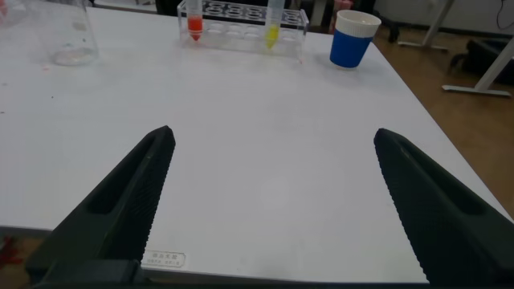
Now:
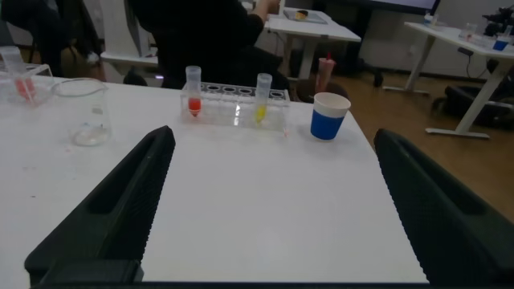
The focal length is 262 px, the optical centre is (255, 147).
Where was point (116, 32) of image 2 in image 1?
out of view
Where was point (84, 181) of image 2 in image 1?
[65, 100]
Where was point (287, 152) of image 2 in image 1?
[304, 78]
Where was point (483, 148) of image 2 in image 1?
[502, 107]
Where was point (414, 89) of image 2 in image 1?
[432, 45]
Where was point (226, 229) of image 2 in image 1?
[234, 152]
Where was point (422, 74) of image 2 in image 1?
[442, 29]
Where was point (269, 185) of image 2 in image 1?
[283, 109]
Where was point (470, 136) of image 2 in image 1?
[490, 93]
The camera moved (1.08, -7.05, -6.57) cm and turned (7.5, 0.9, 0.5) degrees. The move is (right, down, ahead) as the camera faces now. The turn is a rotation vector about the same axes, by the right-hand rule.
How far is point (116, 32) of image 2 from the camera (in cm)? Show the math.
In image 1: out of view, so can't triangulate
Depth ≈ 202.8 cm
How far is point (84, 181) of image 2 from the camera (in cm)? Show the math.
In image 1: (65, 100)
Lens distortion: small
With the camera's turn undone = (65, 100) rotated by (-7.5, -0.9, -0.5) degrees = (61, 136)
Disparity in y = 136 − 181 = -45 px
Pixels from centre = 136 − 147 = -11 px
Depth = (focal length × move down − pixels from centre × move ahead) ÷ disparity = (262 × (-7.05) − (-11) × (-6.57)) ÷ (-45) = (-1847.1 − 72.27) ÷ (-45) = -1919.37 ÷ (-45) = 42.7 cm
